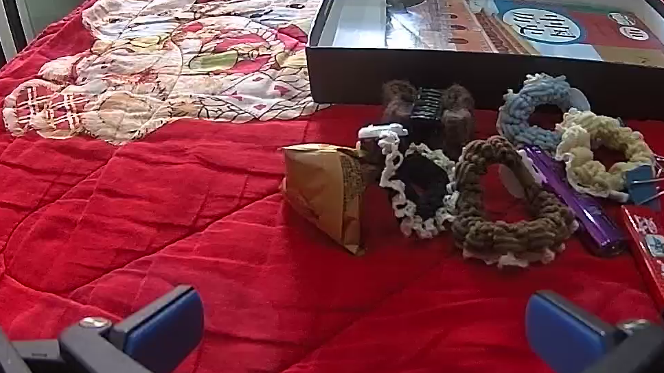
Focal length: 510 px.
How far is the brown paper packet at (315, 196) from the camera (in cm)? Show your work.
Real size ≈ 3.5 cm
Endpoints: (284, 193), (361, 201)
Size in the image = √((361 - 284)² + (201 - 193)²) = 77 px
Distance from the camera = focal length × real size / size in the image = 510 × 3.5 / 77 = 23.2 cm
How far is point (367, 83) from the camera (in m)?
0.321
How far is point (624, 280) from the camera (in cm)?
21.2
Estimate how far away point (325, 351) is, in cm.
18.9
